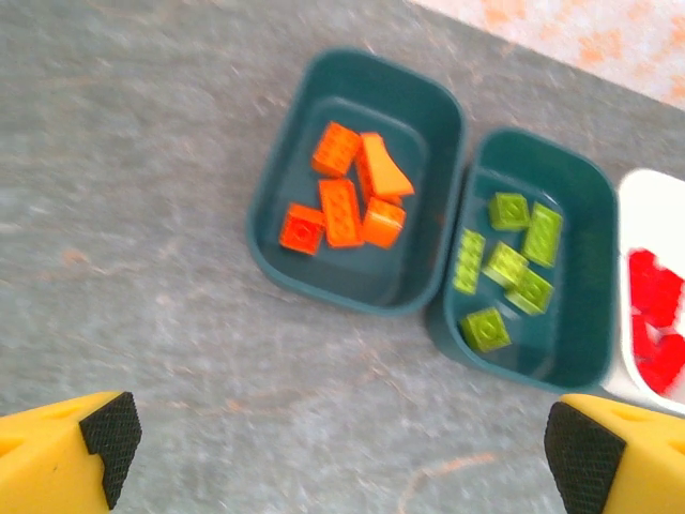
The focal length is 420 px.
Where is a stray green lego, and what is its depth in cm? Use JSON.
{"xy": [541, 243], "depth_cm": 44.5}
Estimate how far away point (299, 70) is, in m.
0.458
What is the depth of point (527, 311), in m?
0.420
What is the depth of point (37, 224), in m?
0.347
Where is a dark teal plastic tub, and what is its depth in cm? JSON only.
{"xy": [560, 350], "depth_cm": 40.3}
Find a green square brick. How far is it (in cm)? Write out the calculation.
Pixel: (507, 208)
Endpoints: (489, 211), (528, 211)
Apparent size = 528 - 489 = 39 px
True size ~ 4.0 cm
Depth = focal length * true size / apparent size = 420 * 4.0 / 39 = 43.1 cm
